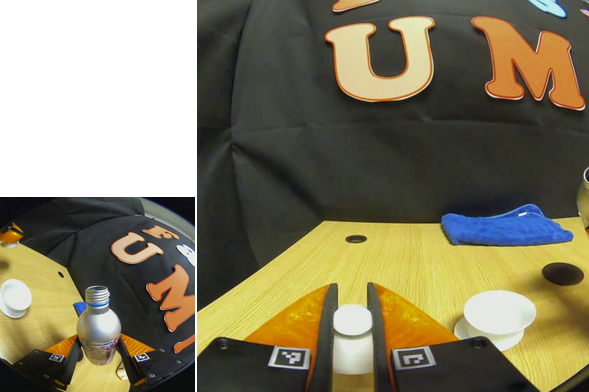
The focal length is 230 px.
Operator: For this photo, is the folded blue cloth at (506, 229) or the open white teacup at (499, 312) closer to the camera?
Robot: open white teacup
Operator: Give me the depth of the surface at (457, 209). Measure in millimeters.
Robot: 656
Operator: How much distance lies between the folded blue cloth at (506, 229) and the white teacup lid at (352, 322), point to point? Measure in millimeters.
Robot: 533
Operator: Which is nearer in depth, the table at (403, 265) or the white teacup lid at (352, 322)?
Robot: white teacup lid
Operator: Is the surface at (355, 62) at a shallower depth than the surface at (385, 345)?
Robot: no
